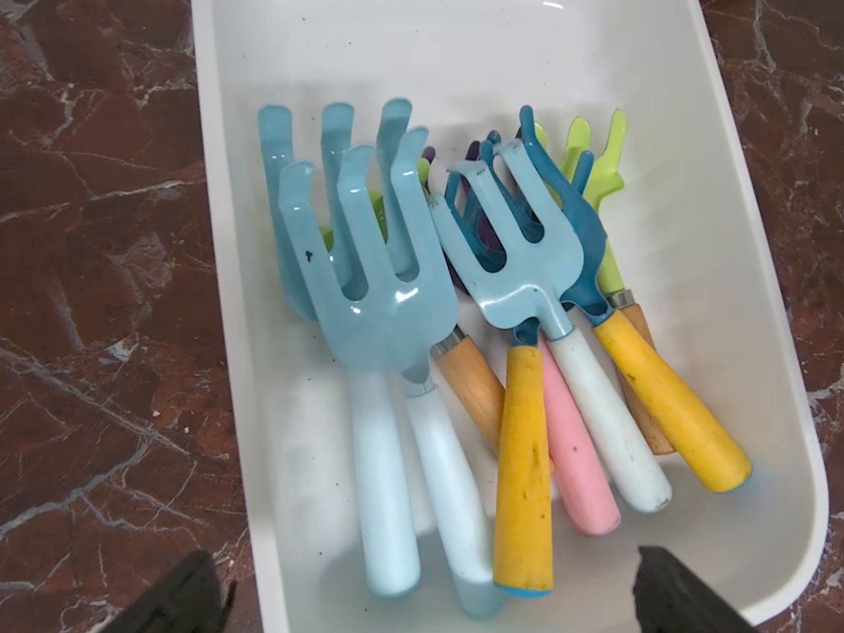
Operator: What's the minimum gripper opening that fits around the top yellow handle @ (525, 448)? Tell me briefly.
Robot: 0.023 meters, roughly.
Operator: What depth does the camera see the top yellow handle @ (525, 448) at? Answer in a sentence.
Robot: It's 0.204 meters away.
